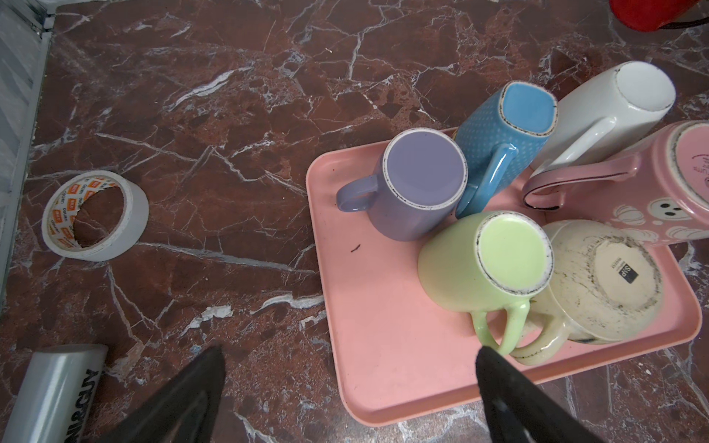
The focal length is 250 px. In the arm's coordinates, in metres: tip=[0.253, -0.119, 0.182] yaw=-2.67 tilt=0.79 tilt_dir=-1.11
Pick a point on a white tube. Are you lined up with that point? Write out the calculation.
White tube: at (57, 387)
Spot straight below the gripper: (348, 331)
Gap right in the image ≈ -0.245 m
Gap up in the image ≈ -0.036 m
Image right, in the arm's axes = (cos(yaw), sin(yaw)) = (cos(-2.67), sin(-2.67)) = (-0.891, -0.454)
Image up, in the arm's axes = (-sin(yaw), cos(yaw)) = (0.454, -0.891)
Move = gap right × image right + gap up × image up = -0.245 × (-0.891, -0.454) + (-0.036) × (0.454, -0.891) = (0.202, 0.143) m
Target = tip + move = (0.253, -0.119) + (0.202, 0.143) = (0.455, 0.024) m
Distance to move = √(0.202² + 0.143²) = 0.247 m
Lined up (within 0.02 m)? 0.247 ≥ 0.02, so no
